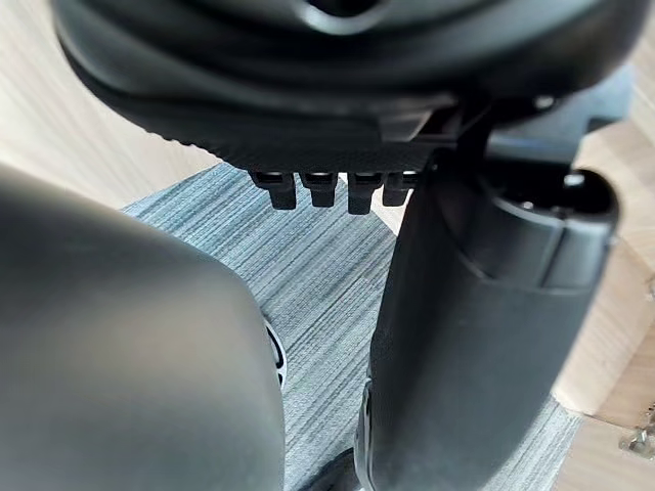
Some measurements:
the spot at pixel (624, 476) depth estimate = 49.4cm
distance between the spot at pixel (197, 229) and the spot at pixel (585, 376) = 80.9cm
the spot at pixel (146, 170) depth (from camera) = 47.2cm
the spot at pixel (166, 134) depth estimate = 5.8cm
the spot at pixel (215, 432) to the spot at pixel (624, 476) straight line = 73.4cm
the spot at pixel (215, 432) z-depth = 5.9cm
